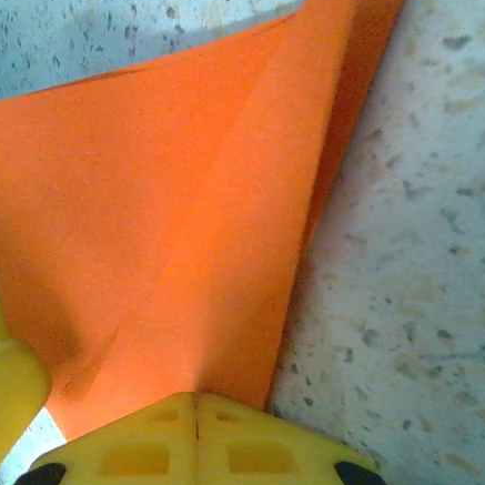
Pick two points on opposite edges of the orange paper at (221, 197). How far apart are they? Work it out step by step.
Real size ≈ 5.1 cm
Endpoints: (171, 55), (276, 350)
Apparent size = √((276 - 171)² + (350 - 55)²) = 313 px
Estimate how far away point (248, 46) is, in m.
0.061
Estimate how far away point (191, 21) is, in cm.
7.5
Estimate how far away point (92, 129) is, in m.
0.083
